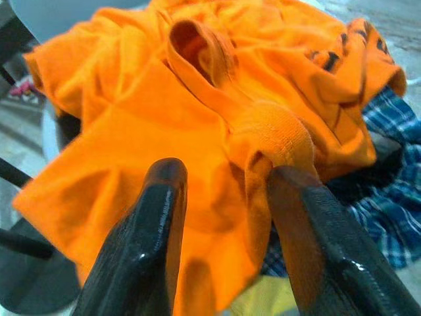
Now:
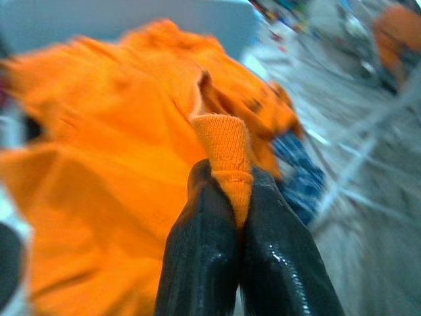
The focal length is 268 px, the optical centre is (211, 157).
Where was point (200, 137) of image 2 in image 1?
moved
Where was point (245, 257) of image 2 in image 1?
on the gripper
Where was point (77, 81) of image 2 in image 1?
[99, 65]
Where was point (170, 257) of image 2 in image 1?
on the gripper
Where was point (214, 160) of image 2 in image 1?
moved
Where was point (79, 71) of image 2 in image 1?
[99, 51]
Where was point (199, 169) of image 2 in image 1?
on the gripper
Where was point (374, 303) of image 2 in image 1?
out of view
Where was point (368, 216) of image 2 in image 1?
out of view
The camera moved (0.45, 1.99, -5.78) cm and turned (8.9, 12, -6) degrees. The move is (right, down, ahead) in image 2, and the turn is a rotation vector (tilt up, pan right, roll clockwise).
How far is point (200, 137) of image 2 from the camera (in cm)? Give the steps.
Match in image 1: it moved, so can't triangulate
Estimated depth ≈ 7.5 cm
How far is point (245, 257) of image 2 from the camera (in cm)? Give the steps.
Match in image 1: it moves with the camera, so can't triangulate
Estimated depth ≈ 6.0 cm
